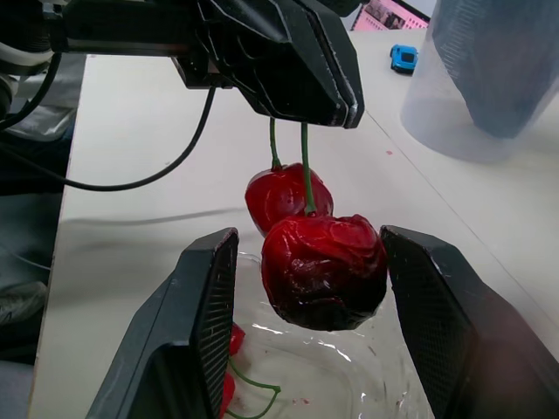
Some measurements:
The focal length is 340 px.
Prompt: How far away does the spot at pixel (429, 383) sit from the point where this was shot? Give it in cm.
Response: Roughly 7 centimeters from the viewpoint.

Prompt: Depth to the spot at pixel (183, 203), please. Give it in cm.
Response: About 34 centimeters from the camera.

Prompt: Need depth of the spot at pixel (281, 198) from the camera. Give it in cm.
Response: It's about 11 centimeters away.

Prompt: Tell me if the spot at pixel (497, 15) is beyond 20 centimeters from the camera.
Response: yes

